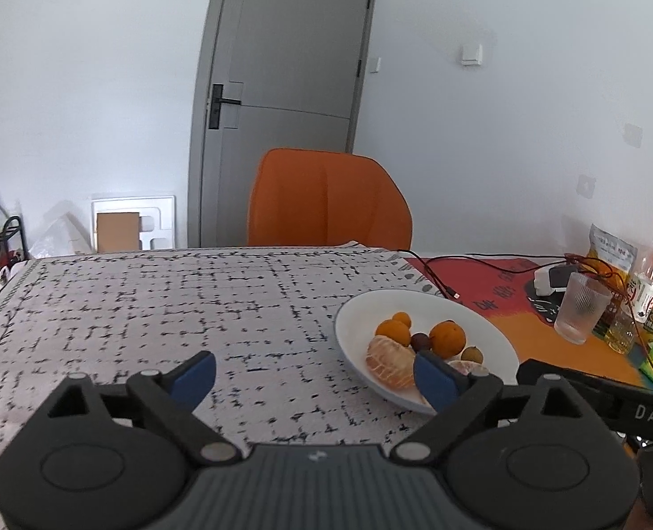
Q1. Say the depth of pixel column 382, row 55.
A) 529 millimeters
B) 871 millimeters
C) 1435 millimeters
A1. C) 1435 millimeters

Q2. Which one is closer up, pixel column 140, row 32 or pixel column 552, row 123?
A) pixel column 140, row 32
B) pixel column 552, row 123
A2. B) pixel column 552, row 123

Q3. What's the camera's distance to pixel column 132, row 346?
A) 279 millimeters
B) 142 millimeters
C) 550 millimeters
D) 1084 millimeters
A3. A) 279 millimeters

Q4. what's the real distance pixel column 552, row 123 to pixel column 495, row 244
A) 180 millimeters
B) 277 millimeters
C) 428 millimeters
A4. C) 428 millimeters

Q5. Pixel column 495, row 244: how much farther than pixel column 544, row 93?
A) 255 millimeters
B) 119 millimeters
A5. A) 255 millimeters

